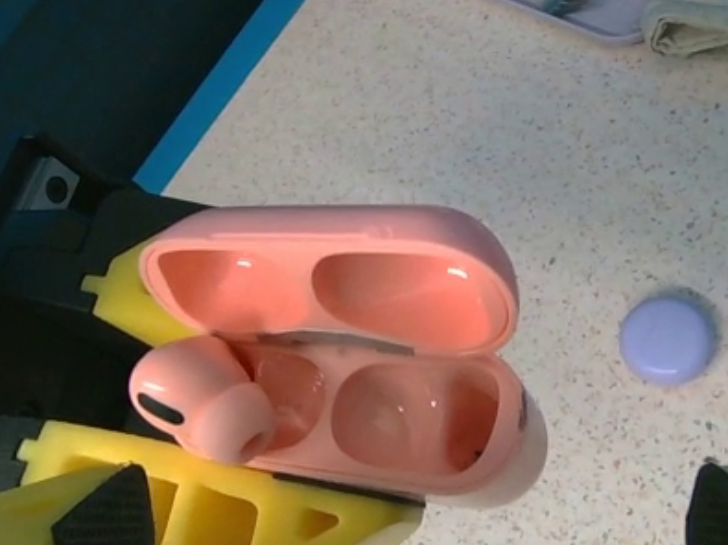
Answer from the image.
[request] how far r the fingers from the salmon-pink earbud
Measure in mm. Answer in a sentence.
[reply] The salmon-pink earbud sits 40 millimetres from the gripper's fingertips.
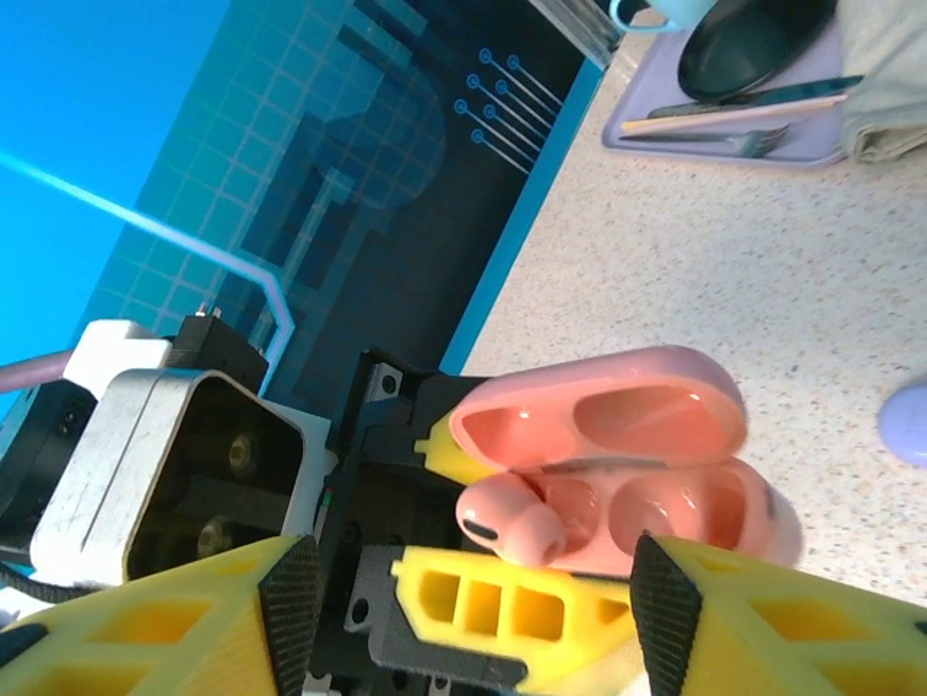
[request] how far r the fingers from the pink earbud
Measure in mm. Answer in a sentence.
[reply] The pink earbud sits 18 millimetres from the gripper's fingertips.
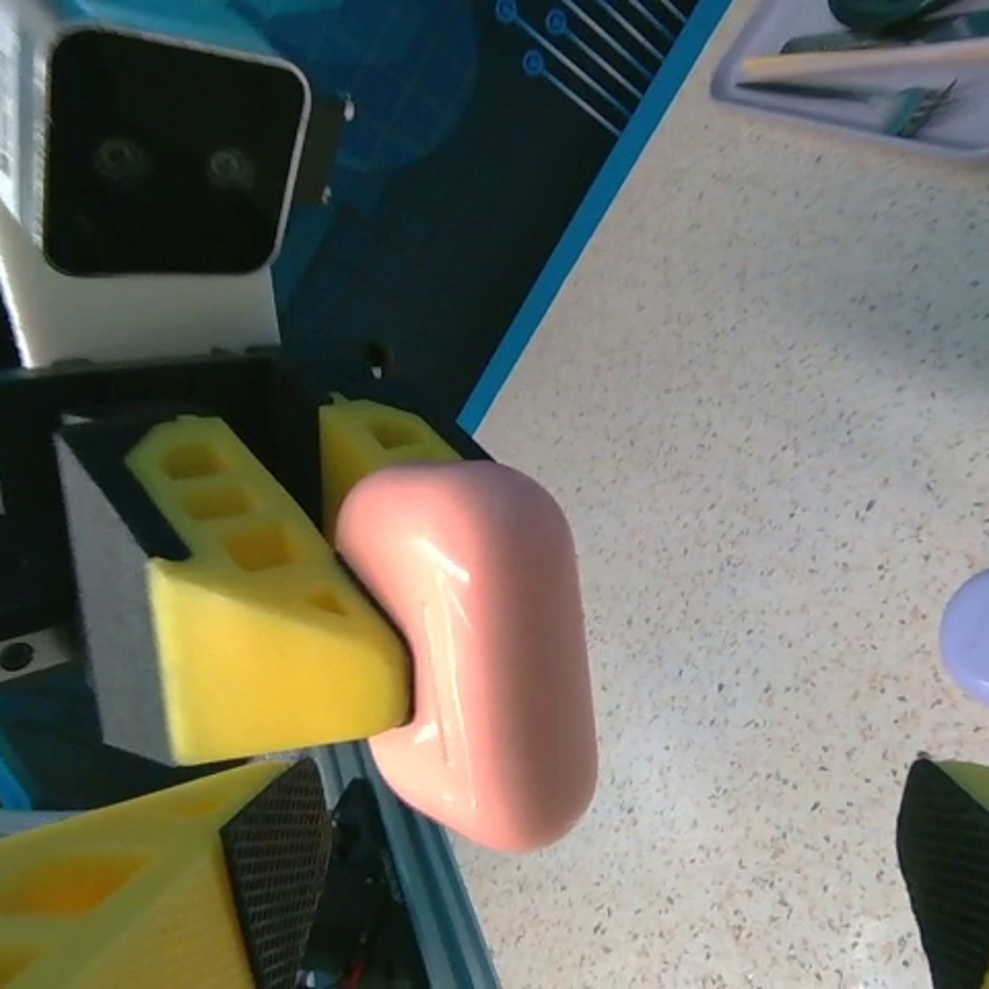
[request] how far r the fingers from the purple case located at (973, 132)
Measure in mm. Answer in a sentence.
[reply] The purple case sits 389 millimetres from the gripper's fingertips.
